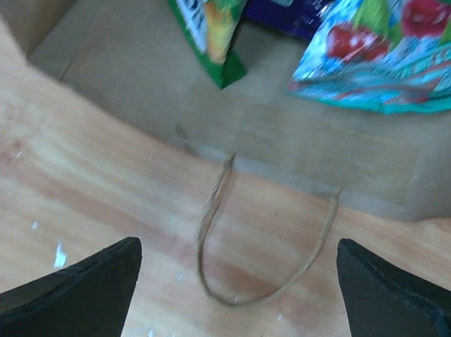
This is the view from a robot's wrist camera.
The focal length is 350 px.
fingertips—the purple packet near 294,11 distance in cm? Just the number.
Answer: 16.6
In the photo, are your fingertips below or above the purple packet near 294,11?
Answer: below
